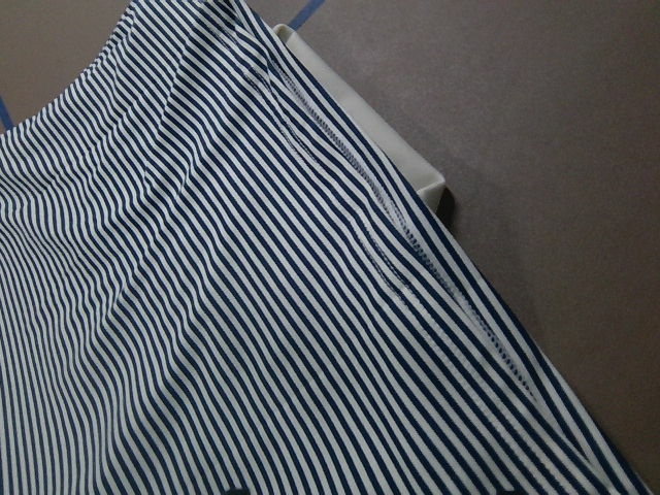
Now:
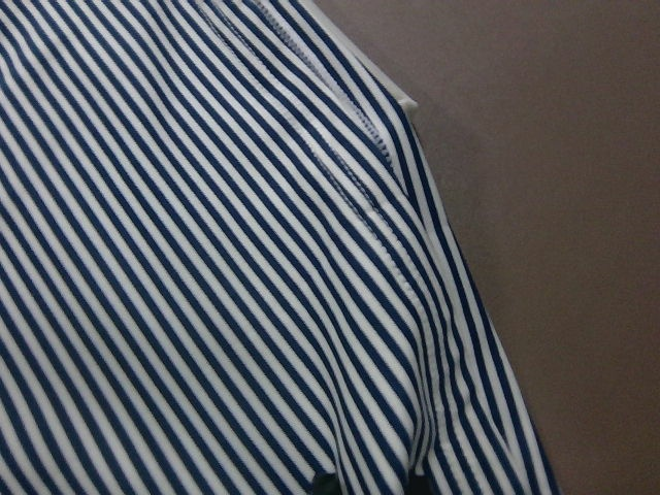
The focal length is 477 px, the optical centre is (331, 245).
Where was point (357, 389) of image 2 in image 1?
[434, 413]
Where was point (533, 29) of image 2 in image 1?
[560, 60]
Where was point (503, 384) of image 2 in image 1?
[561, 398]
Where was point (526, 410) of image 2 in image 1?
[585, 420]
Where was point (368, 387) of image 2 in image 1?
[442, 411]
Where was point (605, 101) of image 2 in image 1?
[643, 112]
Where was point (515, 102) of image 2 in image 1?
[548, 139]
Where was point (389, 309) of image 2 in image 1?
[449, 350]
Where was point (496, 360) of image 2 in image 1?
[553, 378]
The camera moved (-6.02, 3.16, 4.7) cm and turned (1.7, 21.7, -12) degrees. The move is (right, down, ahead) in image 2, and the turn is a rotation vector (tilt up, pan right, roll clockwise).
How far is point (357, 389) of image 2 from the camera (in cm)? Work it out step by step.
In image 1: (434, 413)
Lens distortion: small
Corrected for the turn = (434, 413) rotated by (-1.7, -21.7, 12) degrees = (213, 429)
Shift in x = 213 - 357 = -144 px
Pixels from centre = 213 - 331 = -118 px
Depth = (focal length × move right - pixels from centre × move ahead) / shift = (477 × (-6.02) - (-118) × 4.7) / (-144) = (-2871.54 - (-554.6)) / (-144) = -2316.94 / (-144) = 16.1 cm
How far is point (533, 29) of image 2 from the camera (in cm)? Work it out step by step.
In image 1: (560, 60)
Lens distortion: small
Corrected for the turn = (560, 60) rotated by (-1.7, -21.7, 12) degrees = (391, 123)
Shift in x = 391 - 533 = -142 px
Pixels from centre = 391 - 331 = 60 px
Depth = (focal length × move right - pixels from centre × move ahead) / shift = (477 × (-6.02) - 60 × 4.7) / (-142) = (-2871.54 - 282) / (-142) = -3153.54 / (-142) = 22.2 cm
